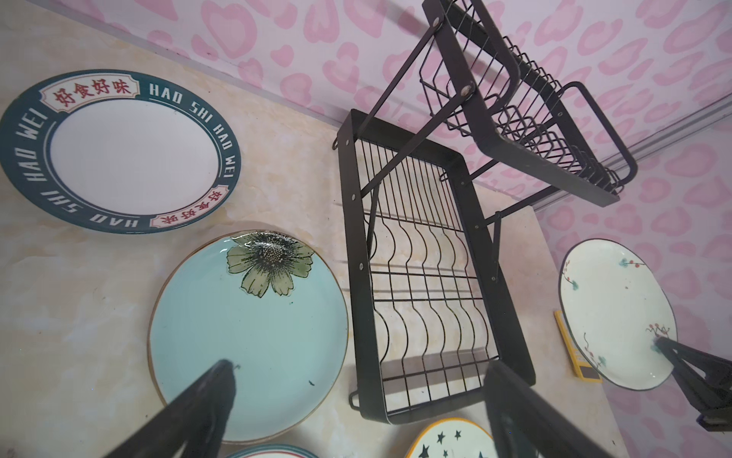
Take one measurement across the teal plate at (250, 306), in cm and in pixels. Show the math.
True size ≈ 19.8 cm
Edge pixels: (167, 280), (332, 386)
Apparent size = √((332 - 167)² + (386 - 280)²) = 196 px
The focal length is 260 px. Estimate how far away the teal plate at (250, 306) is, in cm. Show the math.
Distance from the camera = focal length · true size / apparent size = 260 · 19.8 / 196 = 26.3 cm
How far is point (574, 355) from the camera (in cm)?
55.9
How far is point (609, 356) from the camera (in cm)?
35.4
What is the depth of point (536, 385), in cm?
48.1
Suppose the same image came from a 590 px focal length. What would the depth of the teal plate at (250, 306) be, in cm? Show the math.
Distance from the camera = focal length · true size / apparent size = 590 · 19.8 / 196 = 59.6 cm
